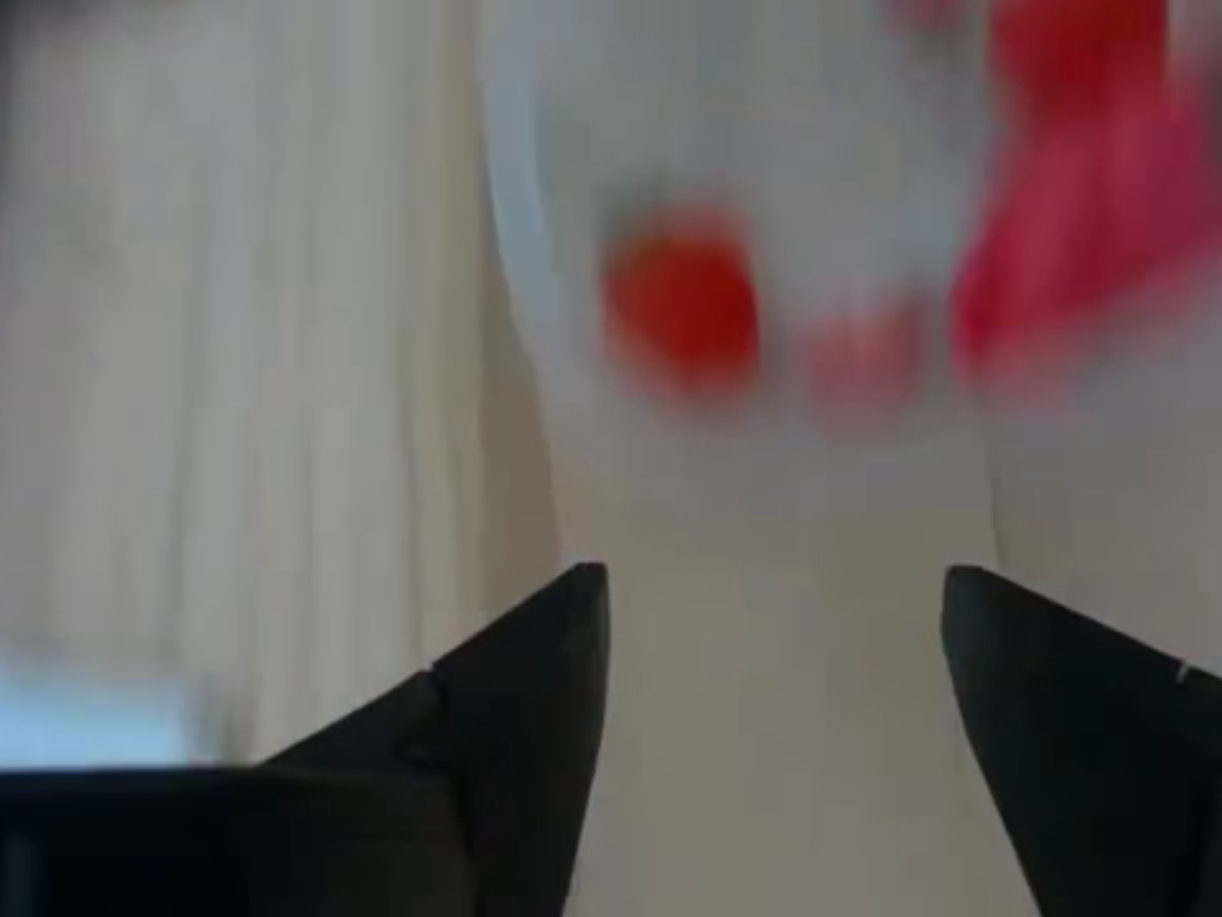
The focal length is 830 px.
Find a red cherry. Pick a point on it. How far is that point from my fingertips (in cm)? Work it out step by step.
Where the fingertips would meet: at (780, 610), depth ≈ 11.0 cm
Red cherry: at (683, 314), depth ≈ 22.7 cm
Forward = object depth - fingertip depth = 22.7 - 11.0 = 11.7 cm
Right of the fingertips ≈ -1.6 cm
Down from the fingertips ≈ -6.1 cm
Straight-line distance = √(forward² + right² + down²) = √(11.7² + (-1.6)² + (-6.1)²) = 13.3 cm
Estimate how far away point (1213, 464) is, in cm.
17.7
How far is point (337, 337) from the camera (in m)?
0.27
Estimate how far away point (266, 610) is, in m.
0.26
